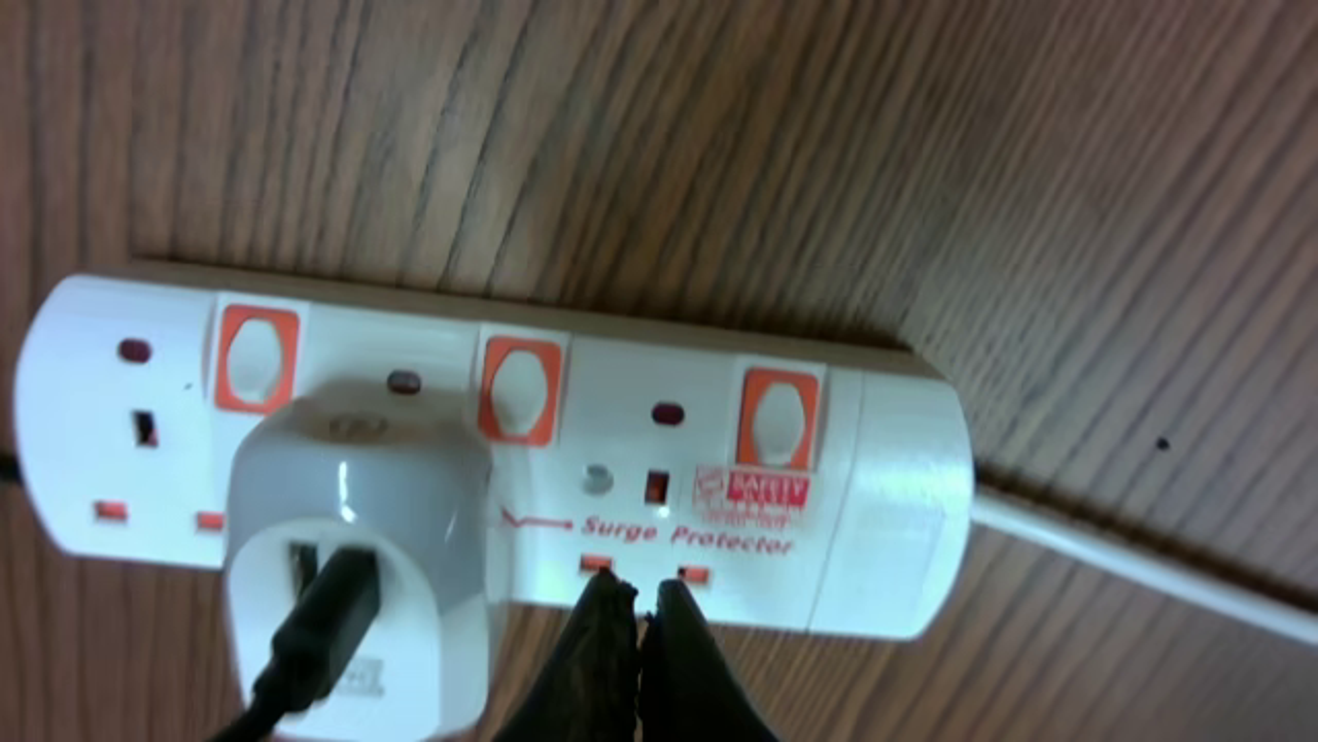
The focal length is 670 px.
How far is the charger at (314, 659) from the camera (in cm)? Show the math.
Physical size ≈ 1.1 cm
Opposite edges: (275, 636), (341, 675)
Apparent size = √((341 - 275)² + (675 - 636)²) = 77 px
Depth = focal length × physical size / apparent size = 670 × 1.1 / 77 = 9.6 cm
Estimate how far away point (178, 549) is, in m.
0.150
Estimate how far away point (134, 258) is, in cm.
15.2
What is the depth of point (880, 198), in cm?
15.1
